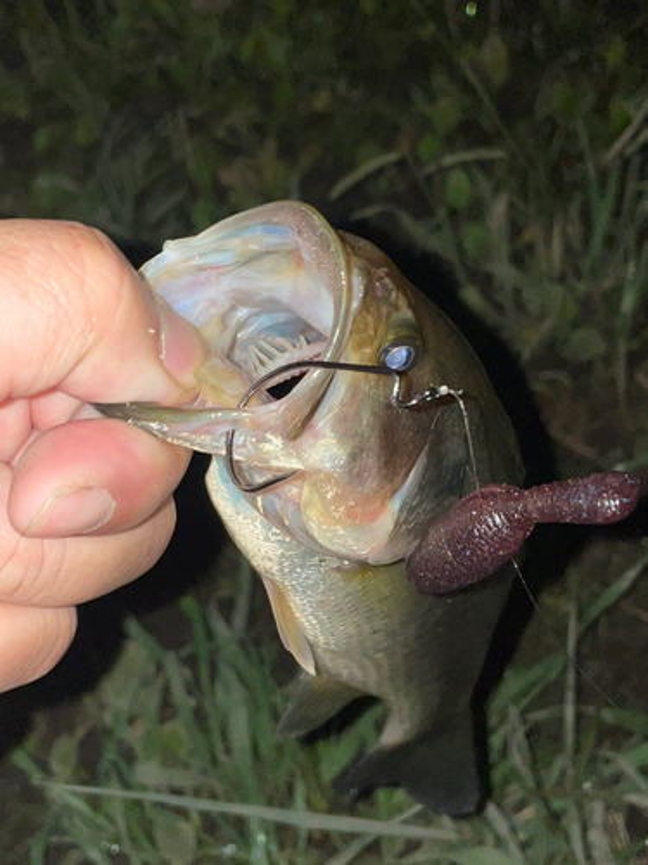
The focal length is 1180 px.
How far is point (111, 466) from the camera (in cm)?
24.0
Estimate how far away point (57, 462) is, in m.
0.237
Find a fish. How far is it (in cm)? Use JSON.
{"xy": [344, 476], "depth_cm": 23.5}
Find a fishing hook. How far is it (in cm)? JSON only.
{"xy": [336, 367], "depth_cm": 21.7}
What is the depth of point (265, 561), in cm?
26.3
